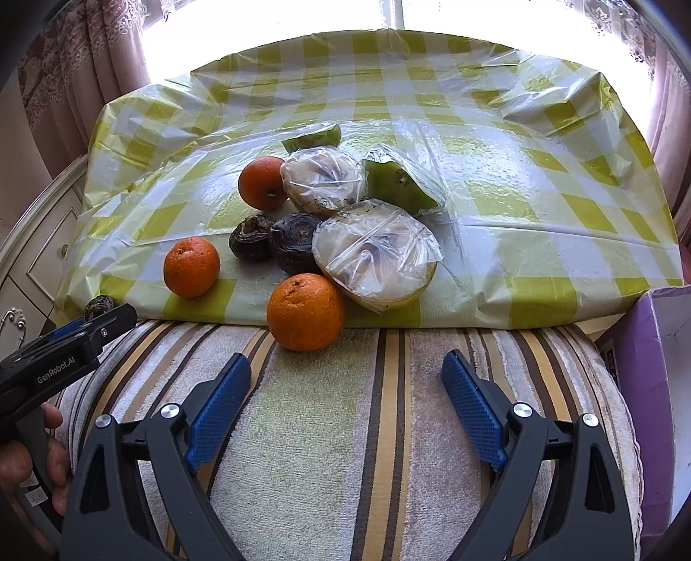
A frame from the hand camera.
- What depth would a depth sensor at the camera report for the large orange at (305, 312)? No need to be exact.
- approx. 11 cm
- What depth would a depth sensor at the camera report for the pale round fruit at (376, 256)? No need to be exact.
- approx. 12 cm
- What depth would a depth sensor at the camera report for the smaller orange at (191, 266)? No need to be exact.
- approx. 14 cm
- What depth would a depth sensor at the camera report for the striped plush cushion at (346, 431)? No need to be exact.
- approx. 9 cm
